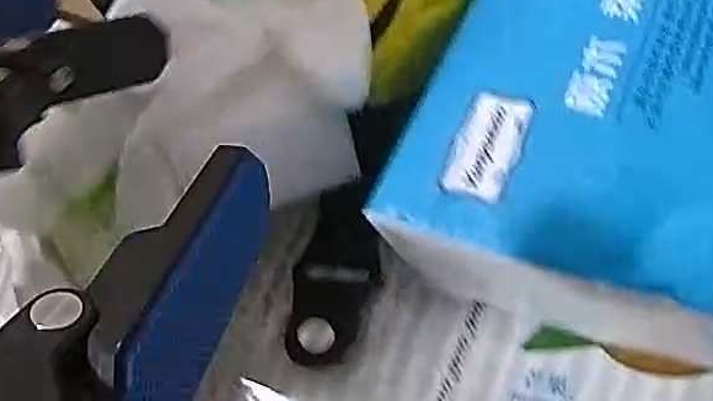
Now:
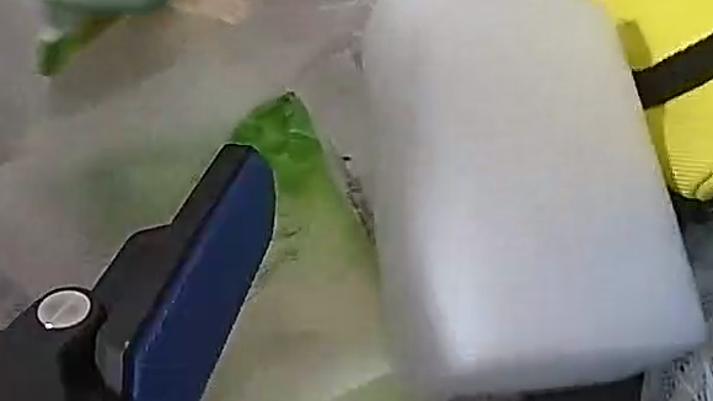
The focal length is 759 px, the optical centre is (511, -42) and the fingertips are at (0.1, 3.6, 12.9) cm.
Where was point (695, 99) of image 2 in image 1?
[382, 45]
